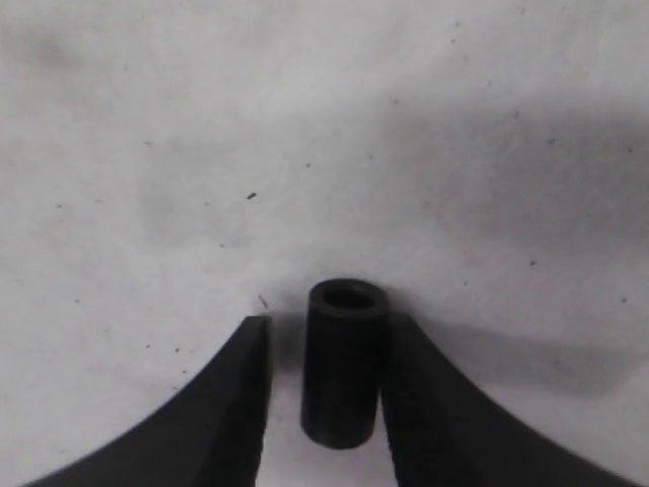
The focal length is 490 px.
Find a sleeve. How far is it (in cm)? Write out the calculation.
Location: (345, 364)
Endpoints: (341, 450), (352, 279)
Apparent size = √((352 − 341)² + (450 − 279)²) = 171 px
Physical size ≈ 3.7 cm
Depth = focal length × physical size / apparent size = 490 × 3.7 / 171 = 10.6 cm
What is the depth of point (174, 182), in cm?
11.2
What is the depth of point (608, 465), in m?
0.115
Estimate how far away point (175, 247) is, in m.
0.117
